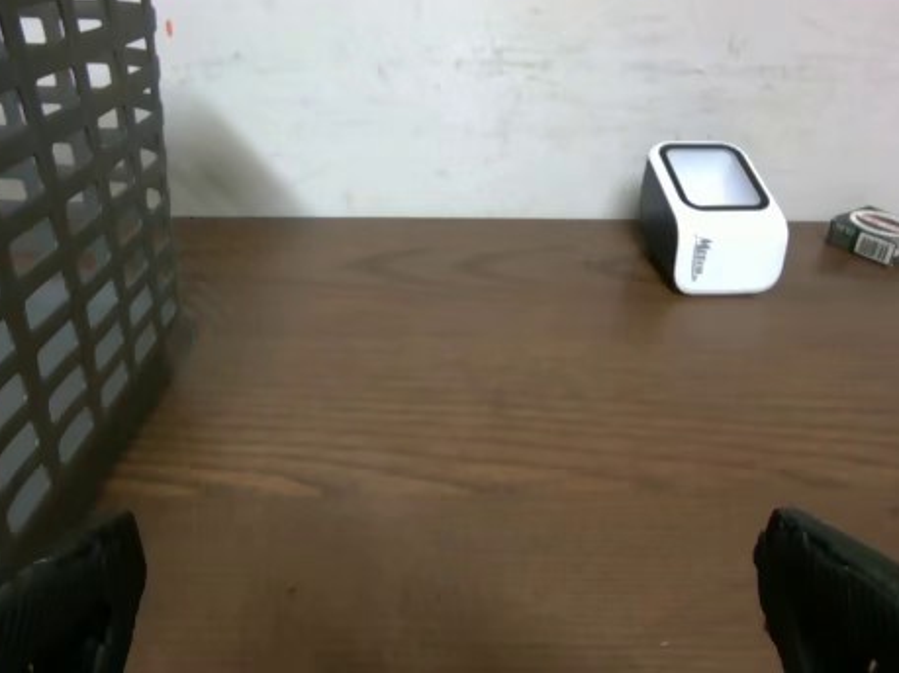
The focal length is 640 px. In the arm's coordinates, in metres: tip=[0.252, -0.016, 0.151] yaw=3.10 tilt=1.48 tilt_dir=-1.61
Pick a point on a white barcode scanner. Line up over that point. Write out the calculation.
White barcode scanner: at (711, 220)
Going straight down, the gripper lands: below the picture
Error right in the picture ≈ 0.200 m
Error up in the picture ≈ 0.381 m
Picture right, in the arm's axes = (cos(yaw), sin(yaw)) = (cos(3.10), sin(3.10)) = (-0.999, 0.042)
Picture up, in the arm's axes = (-sin(yaw), cos(yaw)) = (-0.042, -0.999)
Move = error right × picture right + error up × picture up = 0.200 × (-0.999, 0.042) + 0.381 × (-0.042, -0.999) = (-0.216, -0.372) m
Target = tip + move = (0.252, -0.016) + (-0.216, -0.372) = (0.036, -0.388) m
Distance to move = √((-0.216)² + (-0.372)²) = 0.430 m
Lined up already (within 0.02 m)? 0.430 ≥ 0.02, so no
